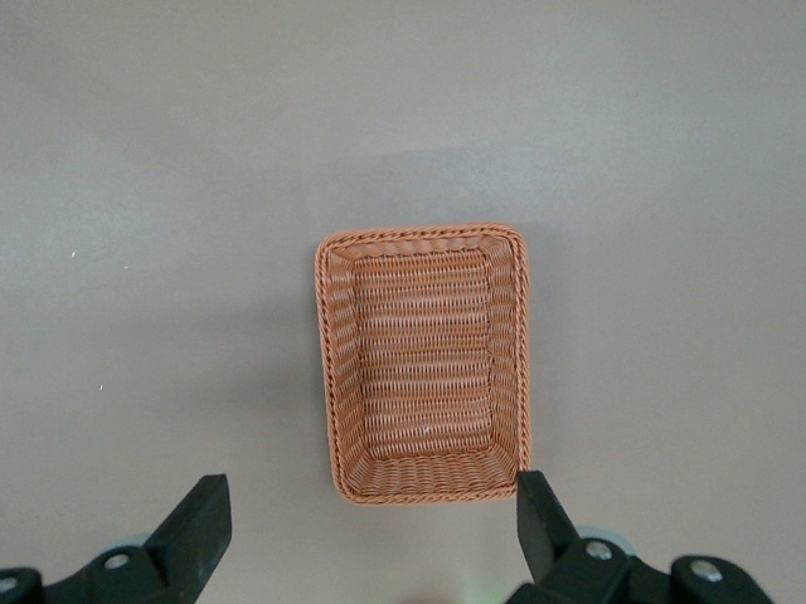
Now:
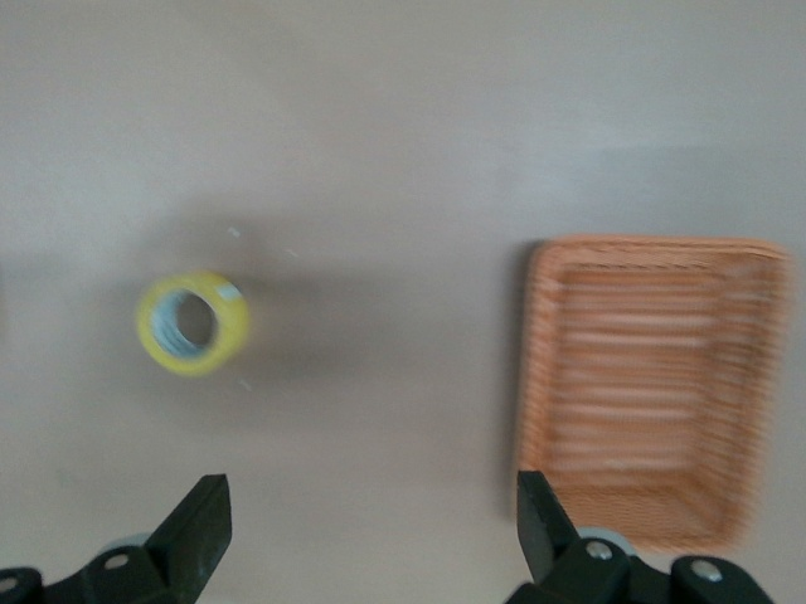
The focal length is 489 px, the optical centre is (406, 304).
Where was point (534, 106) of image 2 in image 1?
[309, 127]
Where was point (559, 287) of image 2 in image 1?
[351, 278]
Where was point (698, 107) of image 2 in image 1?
[445, 115]
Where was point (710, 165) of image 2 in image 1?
[463, 163]
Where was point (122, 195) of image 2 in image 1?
out of view
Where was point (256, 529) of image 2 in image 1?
[126, 518]
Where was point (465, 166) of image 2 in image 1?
[258, 183]
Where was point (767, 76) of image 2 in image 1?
[496, 85]
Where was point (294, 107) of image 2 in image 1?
[109, 146]
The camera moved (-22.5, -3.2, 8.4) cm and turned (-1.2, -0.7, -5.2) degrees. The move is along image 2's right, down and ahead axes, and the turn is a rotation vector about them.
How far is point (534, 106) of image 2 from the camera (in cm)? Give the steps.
Same point in image 1: (309, 127)
Lens distortion: small
With the camera's turn undone = (309, 127) rotated by (1.2, 0.7, 5.2) degrees = (331, 108)
Parallax in x = 331 − 534 = -203 px
Pixels from centre = 331 − 406 = -75 px
Depth = (focal length × move right − pixels from centre × move ahead) / parallax = (489 × (-22.5) − (-75) × 8.4) / (-203) = (-11002.5 − (-630)) / (-203) = -10372.5 / (-203) = 51.1 cm
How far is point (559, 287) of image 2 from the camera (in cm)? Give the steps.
Same point in image 1: (351, 278)
Lens distortion: small
With the camera's turn undone = (351, 278) rotated by (1.2, 0.7, 5.2) degrees = (360, 263)
Parallax in x = 360 − 559 = -199 px
Pixels from centre = 360 − 406 = -46 px
Depth = (focal length × move right − pixels from centre × move ahead) / parallax = (489 × (-22.5) − (-46) × 8.4) / (-199) = (-11002.5 − (-386.4)) / (-199) = -10616.1 / (-199) = 53.3 cm
